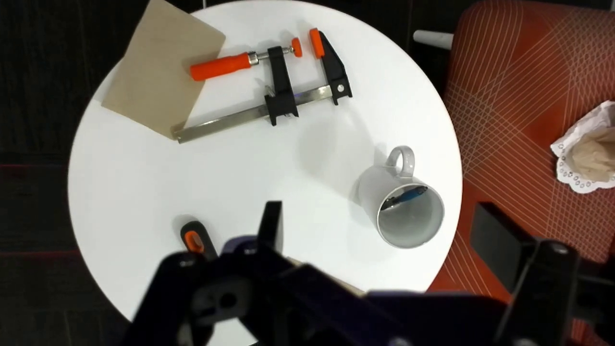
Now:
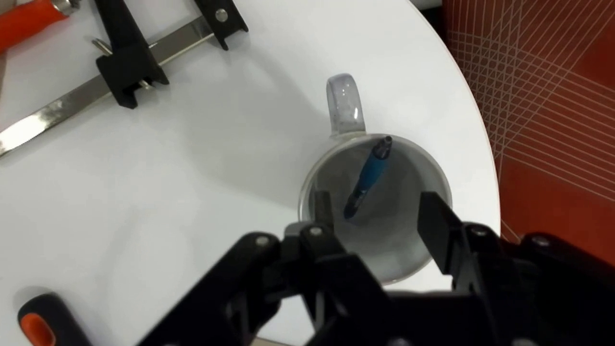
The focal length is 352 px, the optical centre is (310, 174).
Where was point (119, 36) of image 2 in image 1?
[280, 86]
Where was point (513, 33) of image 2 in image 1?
[491, 97]
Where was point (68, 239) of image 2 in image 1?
[216, 192]
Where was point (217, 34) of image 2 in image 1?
[334, 96]
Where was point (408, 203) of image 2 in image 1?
[419, 211]
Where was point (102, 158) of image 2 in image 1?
[248, 150]
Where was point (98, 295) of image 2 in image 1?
[225, 228]
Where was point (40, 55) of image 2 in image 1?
[227, 84]
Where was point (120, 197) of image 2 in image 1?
[252, 174]
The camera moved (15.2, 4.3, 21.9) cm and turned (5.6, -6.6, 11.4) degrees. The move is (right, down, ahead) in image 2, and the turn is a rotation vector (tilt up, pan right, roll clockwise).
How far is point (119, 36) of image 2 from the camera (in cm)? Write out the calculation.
In image 1: (280, 86)
Lens distortion: small
With the camera's turn undone = (280, 86) rotated by (-5.6, 6.6, -11.4) degrees = (308, 125)
Parallax in x = 308 - 119 = 189 px
Pixels from centre = 308 - 310 = -2 px
Depth = (focal length · move right - pixels from centre · move ahead) / parallax = (352 · 15.2 - (-2) · 21.9) / 189 = (5350.4 - (-43.8)) / 189 = 5394.2 / 189 = 28.5 cm
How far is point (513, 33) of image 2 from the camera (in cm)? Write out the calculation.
In image 1: (491, 97)
Lens distortion: small
With the camera's turn undone = (491, 97) rotated by (-5.6, 6.6, -11.4) degrees = (524, 89)
Parallax in y = 89 - 33 = 56 px
Pixels from centre = 89 - 174 = -85 px
Depth = (focal length · move down - pixels from centre · move ahead) / parallax = (352 · 4.3 - (-85) · 21.9) / 56 = (1513.6 - (-1861.5)) / 56 = 3375.1 / 56 = 60.3 cm
